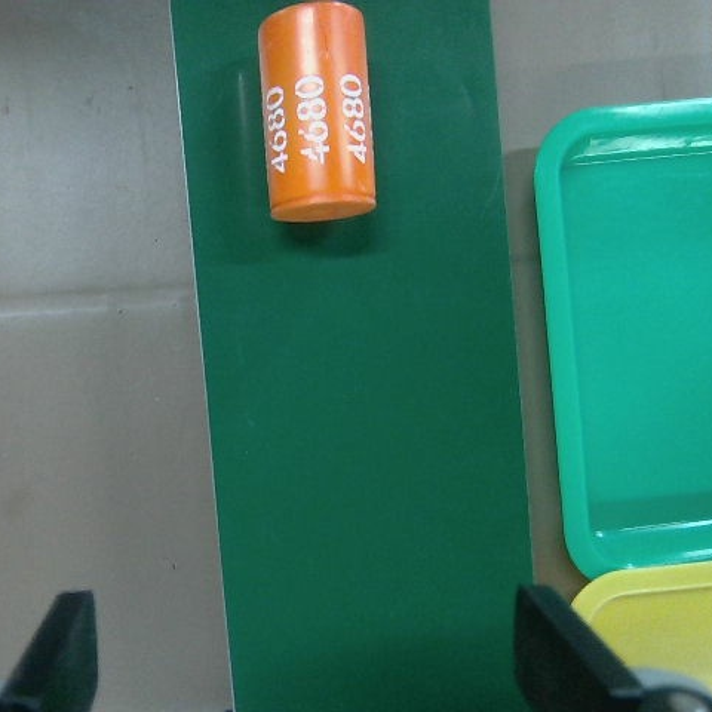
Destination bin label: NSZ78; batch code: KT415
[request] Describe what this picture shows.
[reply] Seen from above, a cylinder with numbers printed on it lies on a long strip, with two trays to the right and dark gripper fingers at the bottom corners.
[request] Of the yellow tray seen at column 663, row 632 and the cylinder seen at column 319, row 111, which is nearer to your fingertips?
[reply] the cylinder
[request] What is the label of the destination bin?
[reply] NSZ78
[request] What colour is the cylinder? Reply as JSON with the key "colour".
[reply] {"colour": "orange"}
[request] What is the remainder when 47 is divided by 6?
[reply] 5
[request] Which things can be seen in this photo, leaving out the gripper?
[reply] A printed cylinder, a long strip, two trays
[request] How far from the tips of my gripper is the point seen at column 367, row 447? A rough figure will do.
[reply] roughly 17cm
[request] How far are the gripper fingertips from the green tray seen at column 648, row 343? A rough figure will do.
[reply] roughly 33cm
